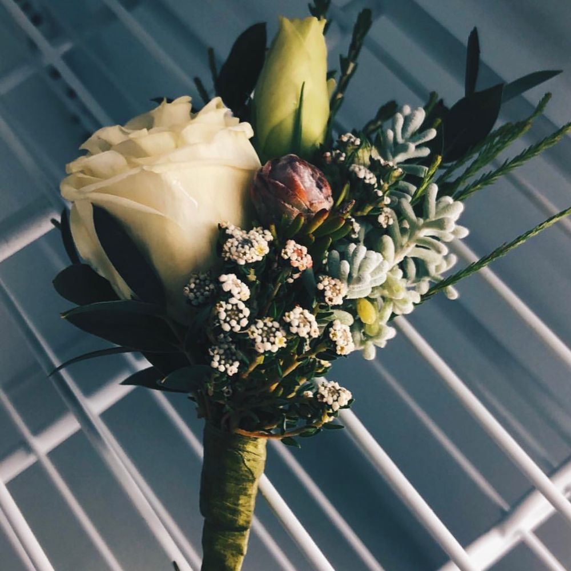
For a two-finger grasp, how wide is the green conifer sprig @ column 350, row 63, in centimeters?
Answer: 0.5 cm
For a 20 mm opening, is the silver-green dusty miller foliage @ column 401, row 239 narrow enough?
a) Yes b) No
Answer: b) No
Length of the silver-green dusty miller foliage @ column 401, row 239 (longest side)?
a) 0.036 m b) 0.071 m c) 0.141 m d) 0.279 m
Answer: b) 0.071 m
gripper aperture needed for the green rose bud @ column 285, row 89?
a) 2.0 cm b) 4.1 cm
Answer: a) 2.0 cm
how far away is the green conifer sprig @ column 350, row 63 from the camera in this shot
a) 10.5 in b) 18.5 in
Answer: a) 10.5 in
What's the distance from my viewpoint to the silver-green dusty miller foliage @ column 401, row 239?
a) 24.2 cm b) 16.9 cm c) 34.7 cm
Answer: a) 24.2 cm
